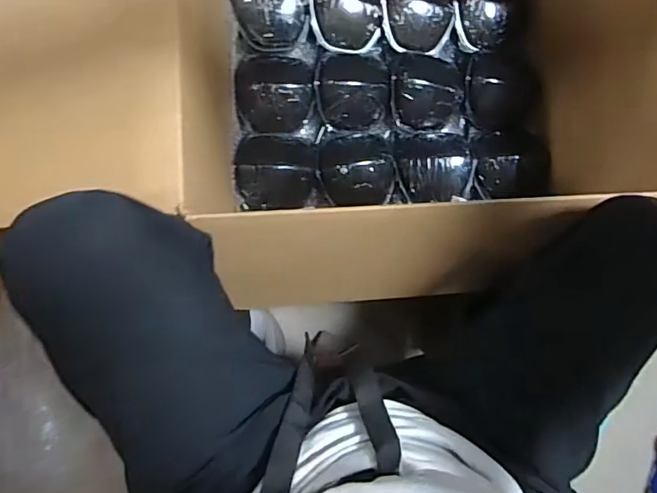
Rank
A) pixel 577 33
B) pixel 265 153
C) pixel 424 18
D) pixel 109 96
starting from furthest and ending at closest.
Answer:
1. pixel 265 153
2. pixel 424 18
3. pixel 577 33
4. pixel 109 96

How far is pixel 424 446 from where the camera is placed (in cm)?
47.7

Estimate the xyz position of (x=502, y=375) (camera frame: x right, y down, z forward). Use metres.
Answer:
(0.195, 0.139, 0.556)

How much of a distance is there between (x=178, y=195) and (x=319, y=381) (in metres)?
0.244

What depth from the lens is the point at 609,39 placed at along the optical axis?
585 mm

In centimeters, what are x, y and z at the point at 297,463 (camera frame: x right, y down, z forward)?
(-2.2, 19.1, 49.0)

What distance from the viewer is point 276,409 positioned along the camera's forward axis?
52.2 centimetres

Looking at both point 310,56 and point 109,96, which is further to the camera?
point 310,56

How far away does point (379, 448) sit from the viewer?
463 millimetres

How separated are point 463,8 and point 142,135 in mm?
576

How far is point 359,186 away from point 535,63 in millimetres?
356

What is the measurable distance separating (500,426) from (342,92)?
1.685 feet

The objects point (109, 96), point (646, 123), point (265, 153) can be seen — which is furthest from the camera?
point (265, 153)

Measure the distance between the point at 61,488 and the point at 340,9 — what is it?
2.652ft

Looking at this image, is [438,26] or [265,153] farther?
[265,153]

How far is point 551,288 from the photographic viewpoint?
0.521m

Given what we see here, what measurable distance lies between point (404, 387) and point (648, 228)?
0.933ft

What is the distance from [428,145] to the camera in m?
0.772

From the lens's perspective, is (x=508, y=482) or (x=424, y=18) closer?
(x=508, y=482)

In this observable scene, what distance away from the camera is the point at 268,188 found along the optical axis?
30.50 inches

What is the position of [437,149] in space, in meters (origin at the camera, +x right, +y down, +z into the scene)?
(0.178, -0.156, 0.773)

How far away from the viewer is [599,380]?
1.569ft

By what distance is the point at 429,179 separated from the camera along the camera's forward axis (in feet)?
2.507
